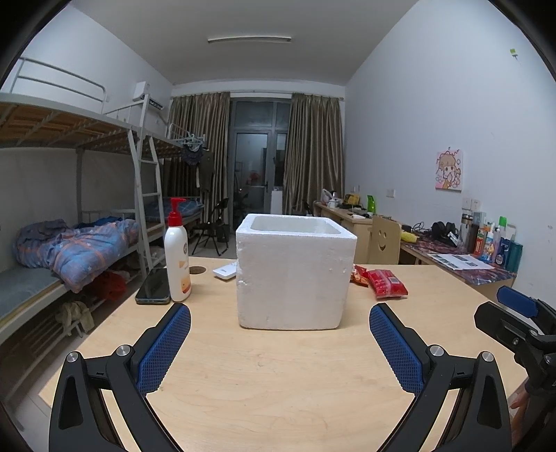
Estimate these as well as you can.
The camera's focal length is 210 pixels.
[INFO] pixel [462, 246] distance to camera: 92 centimetres
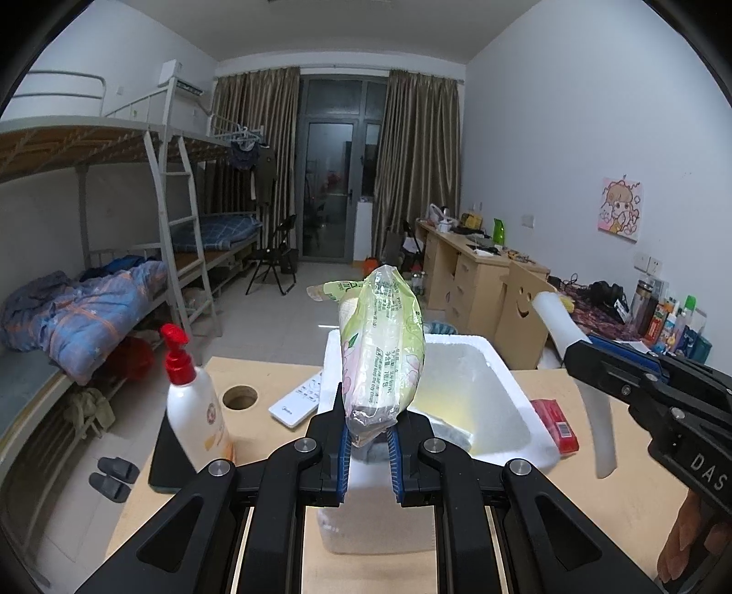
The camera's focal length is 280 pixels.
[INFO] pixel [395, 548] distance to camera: 20 centimetres
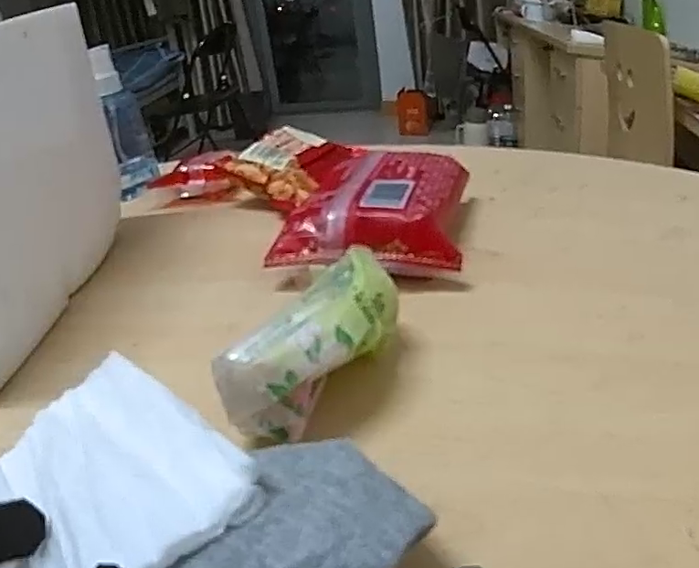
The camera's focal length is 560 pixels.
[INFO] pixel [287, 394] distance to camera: 16 centimetres
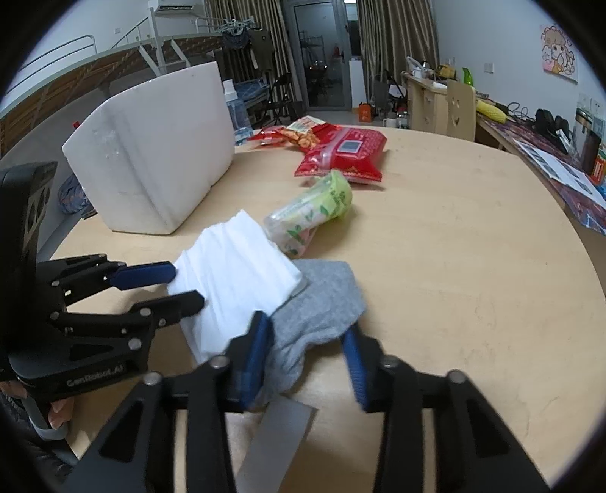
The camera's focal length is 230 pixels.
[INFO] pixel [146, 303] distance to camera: 12 centimetres
